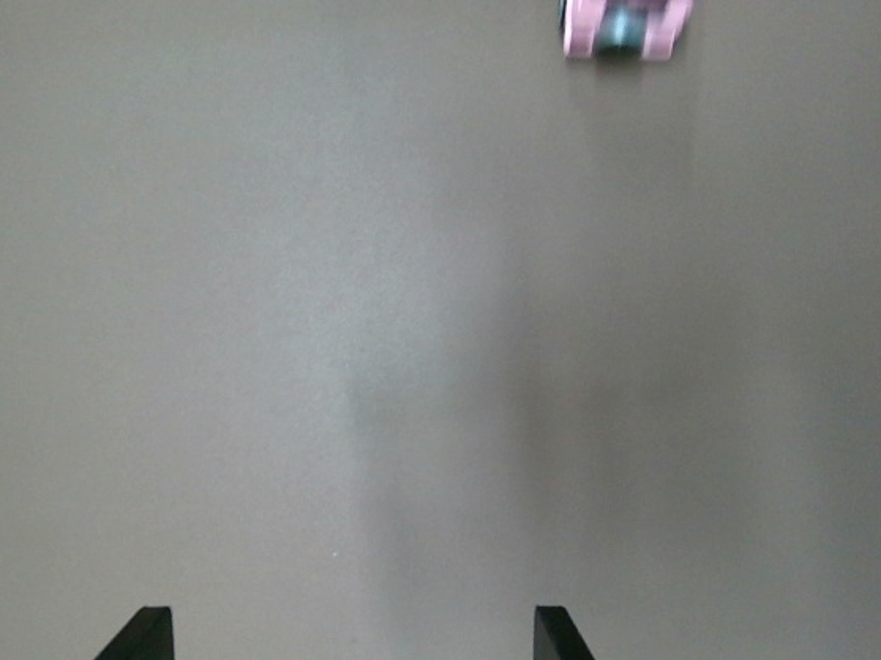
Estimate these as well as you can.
Moving forward 21 centimetres along where it's aimed, does the hand stay short of the pink jeep toy?
Answer: No.
The pink jeep toy: left or right of the hand? Tell me briefly.
Answer: To line up with the pink jeep toy, the gripper must shift right.
